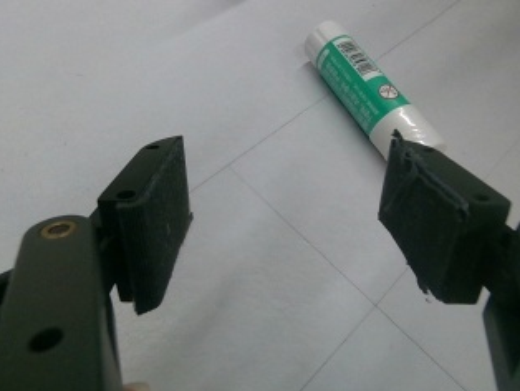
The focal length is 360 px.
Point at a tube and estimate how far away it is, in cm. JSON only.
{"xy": [366, 88], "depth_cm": 17.7}
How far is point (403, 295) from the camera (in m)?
0.15
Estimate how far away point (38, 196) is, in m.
0.16
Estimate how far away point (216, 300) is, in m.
0.14
